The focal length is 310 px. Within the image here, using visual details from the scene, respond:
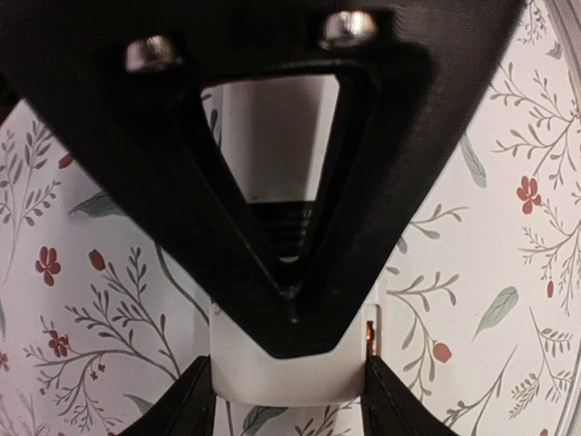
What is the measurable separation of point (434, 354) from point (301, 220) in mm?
80

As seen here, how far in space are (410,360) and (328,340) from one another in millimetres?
70

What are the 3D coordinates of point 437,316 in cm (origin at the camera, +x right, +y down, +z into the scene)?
(6.0, 4.2, 11.1)

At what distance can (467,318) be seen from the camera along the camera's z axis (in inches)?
4.36

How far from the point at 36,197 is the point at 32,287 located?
0.042 meters

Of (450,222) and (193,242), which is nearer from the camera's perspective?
(193,242)

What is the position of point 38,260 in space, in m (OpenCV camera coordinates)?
(-0.114, 0.022, 0.109)

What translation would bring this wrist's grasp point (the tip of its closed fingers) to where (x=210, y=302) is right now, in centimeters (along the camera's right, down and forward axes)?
(-2.9, -2.0, 1.7)

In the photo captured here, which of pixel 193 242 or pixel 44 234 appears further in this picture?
pixel 44 234

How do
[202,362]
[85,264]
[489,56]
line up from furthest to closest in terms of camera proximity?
[85,264], [202,362], [489,56]

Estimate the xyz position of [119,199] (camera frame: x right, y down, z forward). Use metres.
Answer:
(-0.022, -0.002, 0.037)

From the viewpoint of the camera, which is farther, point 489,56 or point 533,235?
point 533,235

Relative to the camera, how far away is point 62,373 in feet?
0.336

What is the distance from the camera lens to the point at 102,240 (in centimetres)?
11.2

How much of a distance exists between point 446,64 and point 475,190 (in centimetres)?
11.2

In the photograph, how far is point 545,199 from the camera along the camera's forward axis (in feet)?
0.392

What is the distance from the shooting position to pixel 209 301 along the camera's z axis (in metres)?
0.110

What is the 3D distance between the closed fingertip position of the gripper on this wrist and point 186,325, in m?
0.043

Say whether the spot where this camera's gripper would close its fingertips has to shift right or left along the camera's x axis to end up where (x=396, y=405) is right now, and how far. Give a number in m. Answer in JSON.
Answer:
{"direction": "right", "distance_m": 0.026}

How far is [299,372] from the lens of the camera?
8.7 centimetres

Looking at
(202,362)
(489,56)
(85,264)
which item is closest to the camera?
(489,56)

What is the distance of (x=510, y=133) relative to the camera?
0.406 feet

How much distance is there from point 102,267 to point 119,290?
0.012 meters

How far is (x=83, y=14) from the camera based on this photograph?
21 millimetres

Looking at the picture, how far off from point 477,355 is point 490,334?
0.011 metres

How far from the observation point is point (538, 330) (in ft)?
0.361

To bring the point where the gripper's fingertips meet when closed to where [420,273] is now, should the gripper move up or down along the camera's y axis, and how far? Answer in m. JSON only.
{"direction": "up", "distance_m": 0.029}
